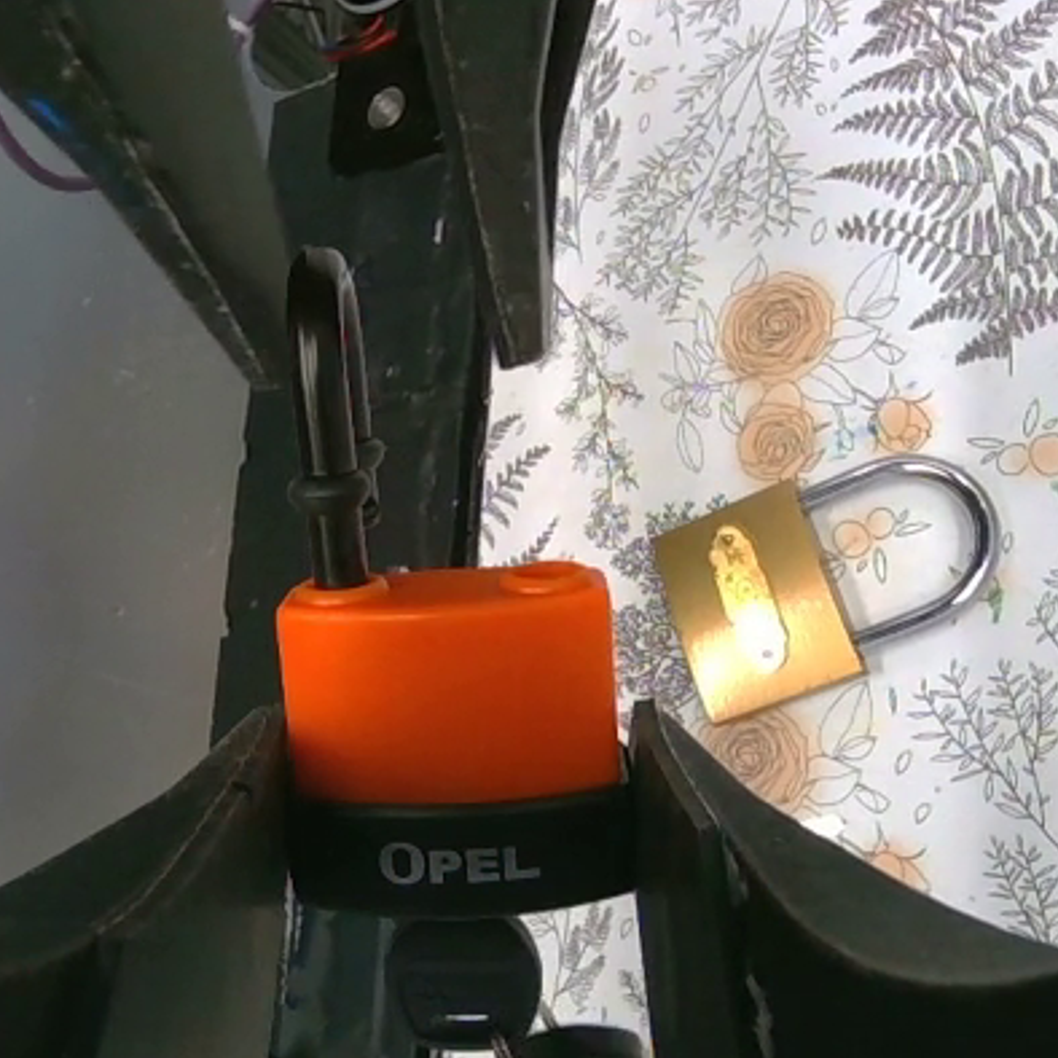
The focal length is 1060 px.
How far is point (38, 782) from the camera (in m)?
0.523
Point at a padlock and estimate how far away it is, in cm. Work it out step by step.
Position in the image: (755, 608)
Endpoints: (678, 628), (998, 517)
Size in pixels = sqrt((998 - 678)^2 + (628 - 517)^2) = 339 px
Physical size: about 10.0 cm
Depth = focal length * physical size / size in pixels = 1060 * 10.0 / 339 = 31.3 cm
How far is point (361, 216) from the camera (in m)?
0.477
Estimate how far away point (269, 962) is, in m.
0.116
